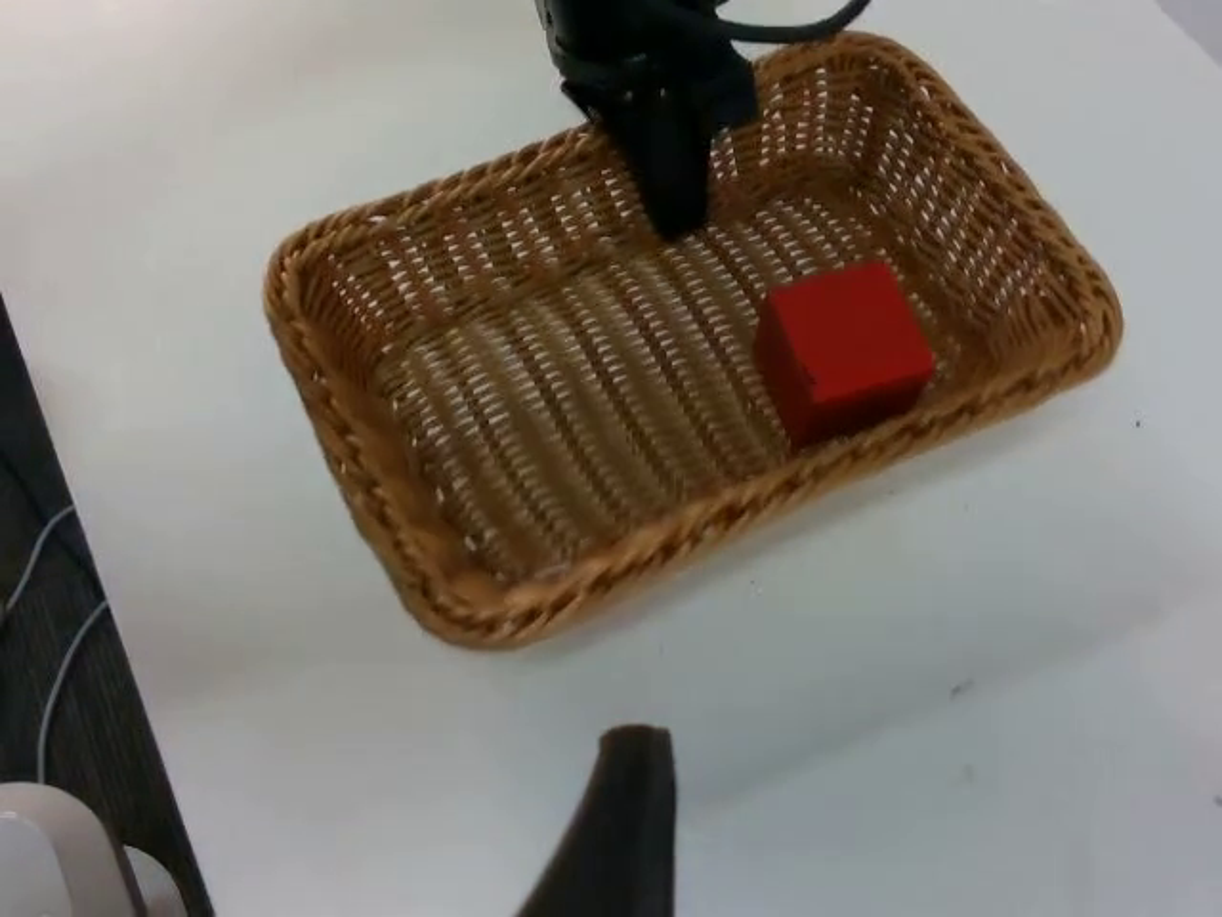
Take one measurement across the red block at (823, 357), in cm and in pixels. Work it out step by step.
Physical size ≈ 7.0 cm
Opposite edges: (766, 381), (916, 319)
Size in the image = √((916 - 766)² + (381 - 319)²) = 162 px
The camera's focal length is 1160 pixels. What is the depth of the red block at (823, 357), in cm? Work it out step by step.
Depth = focal length · physical size / size in the image = 1160 · 7.0 / 162 = 50.1 cm
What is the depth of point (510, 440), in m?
0.528
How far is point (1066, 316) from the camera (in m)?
0.512
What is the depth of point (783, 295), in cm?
51.1
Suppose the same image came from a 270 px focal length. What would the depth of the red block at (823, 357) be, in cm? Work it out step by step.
Depth = focal length · physical size / size in the image = 270 · 7.0 / 162 = 11.7 cm
